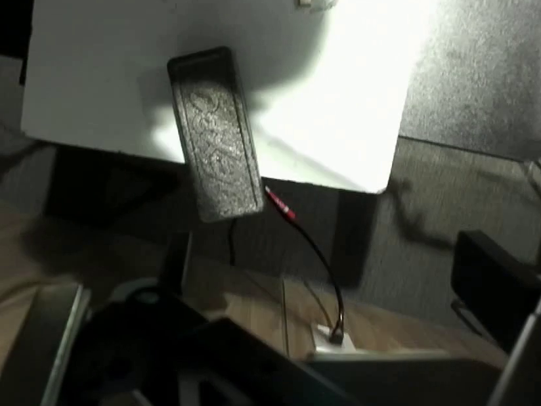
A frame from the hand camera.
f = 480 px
Between point [324, 363] and the counter at [96, 79], the one that comes first in depth is point [324, 363].
From where the picture was taken, point [85, 265] is about 98.2 cm away.
In this image, the depth of the dark block at [218, 136] is roughly 36.0 cm.
